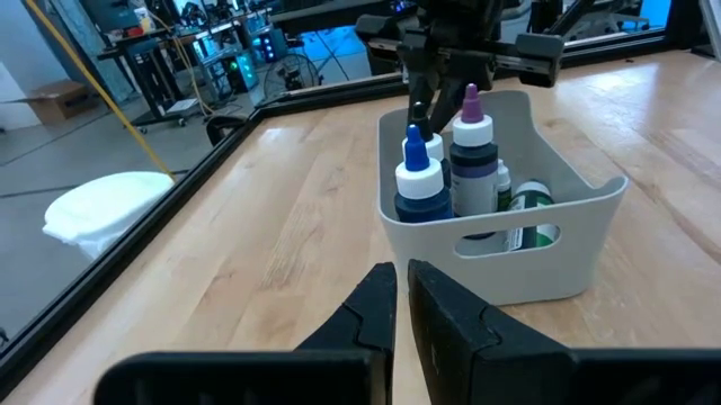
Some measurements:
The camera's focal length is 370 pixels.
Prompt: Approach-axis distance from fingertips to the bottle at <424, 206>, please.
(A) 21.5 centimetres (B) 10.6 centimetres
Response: B

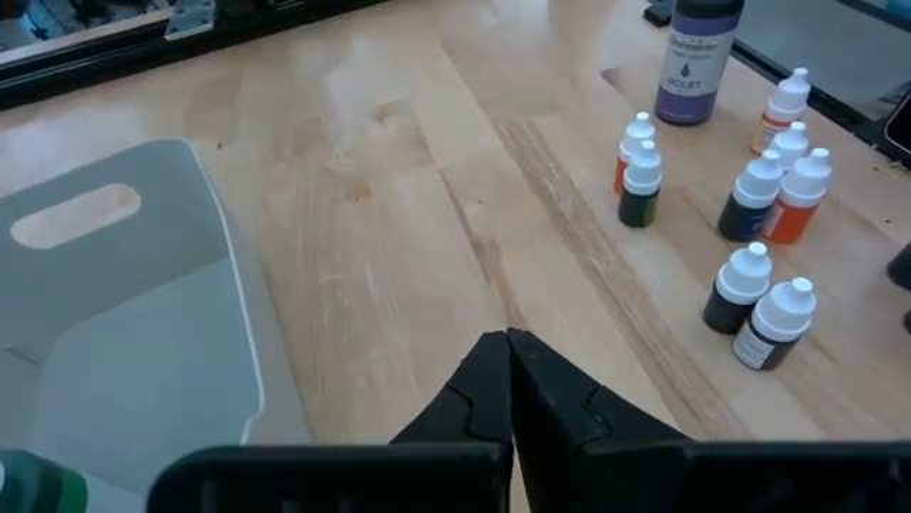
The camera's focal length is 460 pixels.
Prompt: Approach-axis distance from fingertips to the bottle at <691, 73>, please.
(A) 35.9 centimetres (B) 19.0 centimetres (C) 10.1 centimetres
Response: B

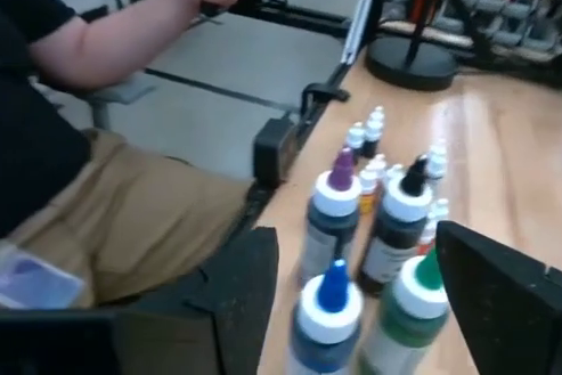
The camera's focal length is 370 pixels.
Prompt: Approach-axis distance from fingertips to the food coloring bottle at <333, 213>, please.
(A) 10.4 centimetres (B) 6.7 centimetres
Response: A

